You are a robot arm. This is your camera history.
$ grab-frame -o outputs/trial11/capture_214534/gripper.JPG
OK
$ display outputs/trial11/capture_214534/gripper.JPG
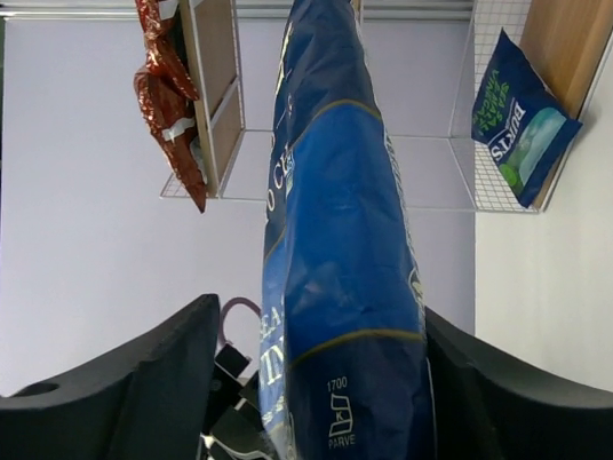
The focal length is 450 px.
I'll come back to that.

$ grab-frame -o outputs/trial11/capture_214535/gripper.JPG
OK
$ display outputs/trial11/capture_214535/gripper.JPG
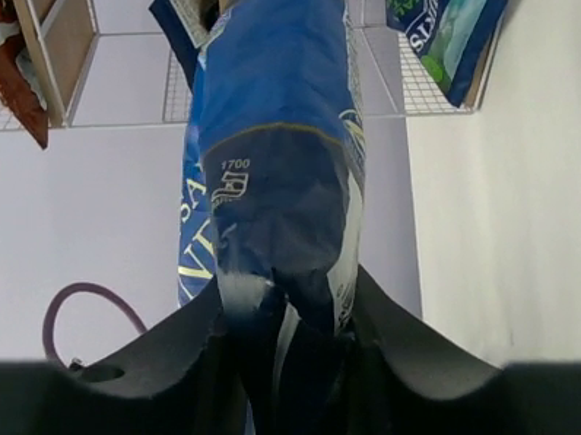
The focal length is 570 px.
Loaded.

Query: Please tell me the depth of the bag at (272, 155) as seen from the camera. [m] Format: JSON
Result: {"value_m": 0.104}
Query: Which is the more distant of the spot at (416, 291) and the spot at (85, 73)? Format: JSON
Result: {"value": "spot at (416, 291)"}
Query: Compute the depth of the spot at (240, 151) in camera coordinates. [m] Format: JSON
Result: {"value_m": 0.105}
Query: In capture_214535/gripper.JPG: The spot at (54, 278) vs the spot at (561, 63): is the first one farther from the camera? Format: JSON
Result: {"value": true}
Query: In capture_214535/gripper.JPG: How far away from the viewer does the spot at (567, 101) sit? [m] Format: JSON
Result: {"value_m": 0.412}
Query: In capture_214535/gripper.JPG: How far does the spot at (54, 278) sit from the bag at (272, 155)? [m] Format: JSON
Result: {"value_m": 0.798}
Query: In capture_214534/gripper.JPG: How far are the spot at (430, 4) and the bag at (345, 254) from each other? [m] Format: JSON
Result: {"value_m": 0.926}
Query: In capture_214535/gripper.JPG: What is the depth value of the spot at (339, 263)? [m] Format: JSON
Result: {"value_m": 0.099}
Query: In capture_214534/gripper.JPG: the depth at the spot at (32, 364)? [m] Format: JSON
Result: {"value_m": 0.853}
